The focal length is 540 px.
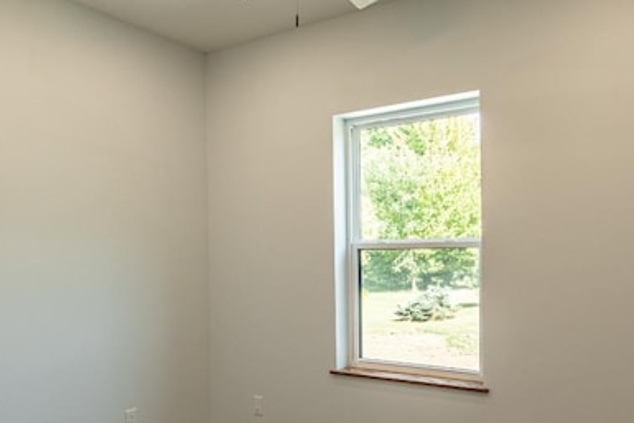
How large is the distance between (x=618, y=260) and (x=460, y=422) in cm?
110

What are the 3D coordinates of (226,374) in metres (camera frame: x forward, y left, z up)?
(3.60, 0.59, -1.08)

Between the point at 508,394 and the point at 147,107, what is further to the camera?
the point at 147,107

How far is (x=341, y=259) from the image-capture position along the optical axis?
319cm

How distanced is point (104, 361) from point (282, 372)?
1.00 metres

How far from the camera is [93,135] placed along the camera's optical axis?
3.16 meters

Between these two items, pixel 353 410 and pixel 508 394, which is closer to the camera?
pixel 508 394

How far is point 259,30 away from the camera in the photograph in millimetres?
3439

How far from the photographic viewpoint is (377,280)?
3.16 m

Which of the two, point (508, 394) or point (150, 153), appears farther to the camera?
point (150, 153)

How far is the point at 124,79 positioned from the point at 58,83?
0.40 meters

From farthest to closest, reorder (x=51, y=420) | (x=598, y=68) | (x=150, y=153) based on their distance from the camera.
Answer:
1. (x=150, y=153)
2. (x=51, y=420)
3. (x=598, y=68)

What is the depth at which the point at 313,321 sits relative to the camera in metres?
3.21

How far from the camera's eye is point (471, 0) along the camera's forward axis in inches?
107

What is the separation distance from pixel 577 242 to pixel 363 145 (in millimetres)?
1391

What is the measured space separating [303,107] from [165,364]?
70.7 inches

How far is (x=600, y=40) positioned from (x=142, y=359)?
2.97 metres

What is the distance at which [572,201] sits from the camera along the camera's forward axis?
2.37m

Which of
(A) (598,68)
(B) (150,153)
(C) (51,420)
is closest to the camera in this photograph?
(A) (598,68)

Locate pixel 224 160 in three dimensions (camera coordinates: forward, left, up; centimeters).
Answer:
(369, 59, 32)

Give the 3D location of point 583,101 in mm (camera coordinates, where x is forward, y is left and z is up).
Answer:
(2381, -1198, 493)

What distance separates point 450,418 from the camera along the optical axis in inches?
104

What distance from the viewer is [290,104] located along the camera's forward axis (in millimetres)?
3391
